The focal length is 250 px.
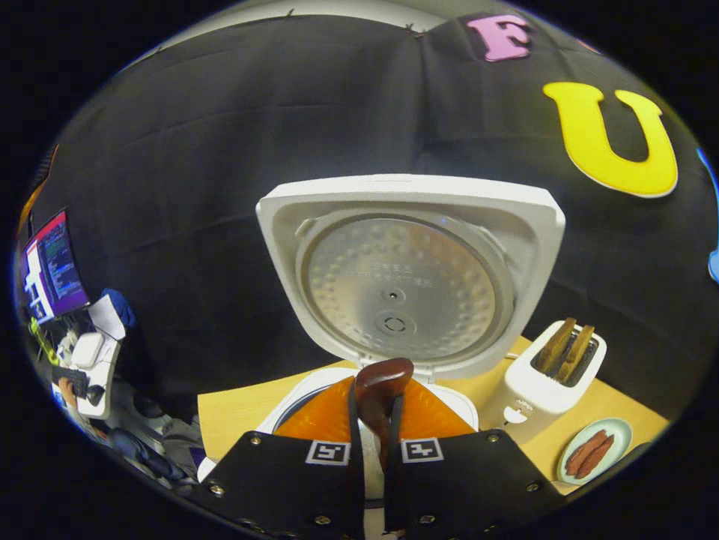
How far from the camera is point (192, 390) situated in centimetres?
82.3

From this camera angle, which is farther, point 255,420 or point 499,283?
point 255,420

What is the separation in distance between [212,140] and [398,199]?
2.916 feet

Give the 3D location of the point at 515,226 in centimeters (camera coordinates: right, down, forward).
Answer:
(9.4, -3.0, 12.1)

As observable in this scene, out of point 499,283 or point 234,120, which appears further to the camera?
point 234,120

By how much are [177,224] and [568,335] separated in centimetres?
111.4

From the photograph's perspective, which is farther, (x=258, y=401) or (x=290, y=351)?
(x=290, y=351)

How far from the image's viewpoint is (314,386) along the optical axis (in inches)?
10.66

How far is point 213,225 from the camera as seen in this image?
764 mm

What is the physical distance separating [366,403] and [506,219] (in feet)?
0.459

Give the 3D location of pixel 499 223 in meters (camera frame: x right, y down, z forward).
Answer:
(0.085, -0.033, 0.127)

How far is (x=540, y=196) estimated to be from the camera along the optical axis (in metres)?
0.108

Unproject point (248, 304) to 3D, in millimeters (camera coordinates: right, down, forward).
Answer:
(-479, 166, 942)

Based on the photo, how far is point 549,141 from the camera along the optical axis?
312 mm

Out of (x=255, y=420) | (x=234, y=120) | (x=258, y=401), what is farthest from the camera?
(x=234, y=120)

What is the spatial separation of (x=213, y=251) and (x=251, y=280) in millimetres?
212

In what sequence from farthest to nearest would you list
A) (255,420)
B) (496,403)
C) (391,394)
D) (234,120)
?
(234,120) → (255,420) → (496,403) → (391,394)

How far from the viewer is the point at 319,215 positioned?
186 millimetres

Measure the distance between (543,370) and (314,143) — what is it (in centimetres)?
103.0

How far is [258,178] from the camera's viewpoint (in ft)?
2.566

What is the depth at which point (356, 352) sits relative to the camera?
0.865 ft

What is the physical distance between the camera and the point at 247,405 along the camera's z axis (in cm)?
35.9

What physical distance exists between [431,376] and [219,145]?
97.2cm
